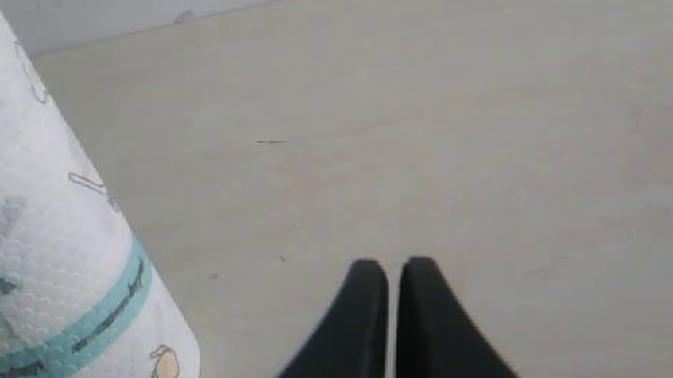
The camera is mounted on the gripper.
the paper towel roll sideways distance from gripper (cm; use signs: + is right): -12.4
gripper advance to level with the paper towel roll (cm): 12.5
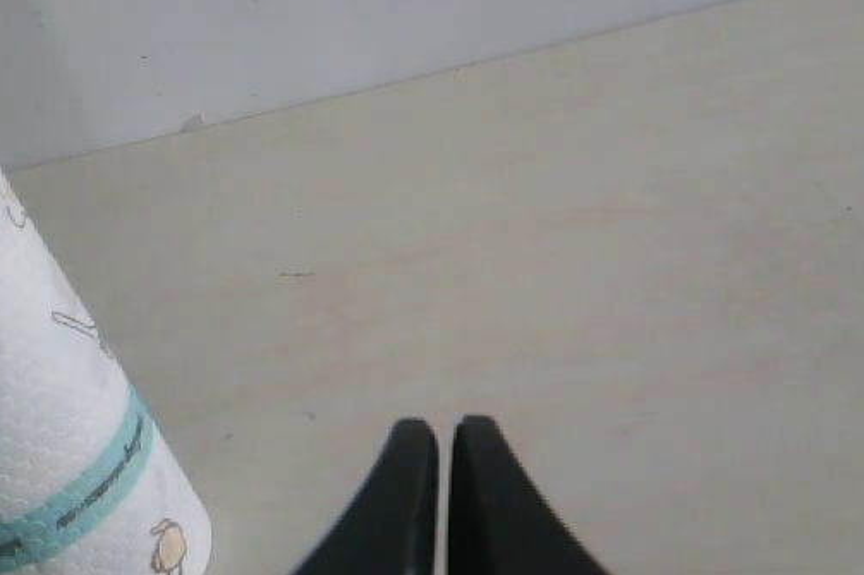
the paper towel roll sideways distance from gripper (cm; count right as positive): -12.4
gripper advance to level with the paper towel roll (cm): 12.5
